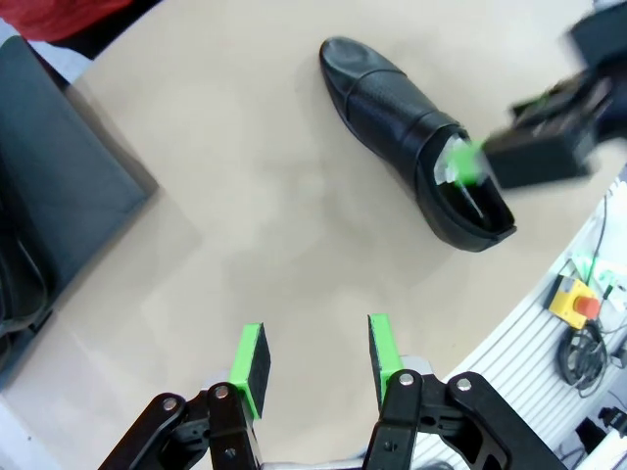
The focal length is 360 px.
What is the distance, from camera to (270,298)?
1.267 feet

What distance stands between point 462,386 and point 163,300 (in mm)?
357

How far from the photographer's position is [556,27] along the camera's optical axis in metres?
0.386

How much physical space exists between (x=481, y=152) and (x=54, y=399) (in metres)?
0.574

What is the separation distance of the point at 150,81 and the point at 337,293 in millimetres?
327

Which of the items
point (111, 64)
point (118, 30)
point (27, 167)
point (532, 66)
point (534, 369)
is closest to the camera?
point (27, 167)

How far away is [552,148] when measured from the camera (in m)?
0.136

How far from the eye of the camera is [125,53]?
347mm

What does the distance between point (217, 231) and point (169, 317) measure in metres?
0.116

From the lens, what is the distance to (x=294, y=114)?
14.61 inches

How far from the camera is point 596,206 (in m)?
0.415

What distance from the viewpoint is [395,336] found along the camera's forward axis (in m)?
0.402

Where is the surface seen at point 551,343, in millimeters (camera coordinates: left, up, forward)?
(-468, -204, 577)

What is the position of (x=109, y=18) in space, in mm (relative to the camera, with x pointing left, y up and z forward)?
(359, 388, 457)

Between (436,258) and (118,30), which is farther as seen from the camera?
(118,30)

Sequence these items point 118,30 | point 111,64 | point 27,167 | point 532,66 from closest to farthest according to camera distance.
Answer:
point 27,167 → point 111,64 → point 532,66 → point 118,30

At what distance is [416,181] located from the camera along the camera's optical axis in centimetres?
32.0

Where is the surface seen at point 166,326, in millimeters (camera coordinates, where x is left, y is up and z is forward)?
(173, -99, 379)

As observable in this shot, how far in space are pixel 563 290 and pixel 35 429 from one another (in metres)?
0.927

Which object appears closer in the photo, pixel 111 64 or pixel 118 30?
pixel 111 64

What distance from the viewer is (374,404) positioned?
16.07 inches

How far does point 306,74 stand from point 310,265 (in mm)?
214

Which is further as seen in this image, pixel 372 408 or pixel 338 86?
pixel 372 408
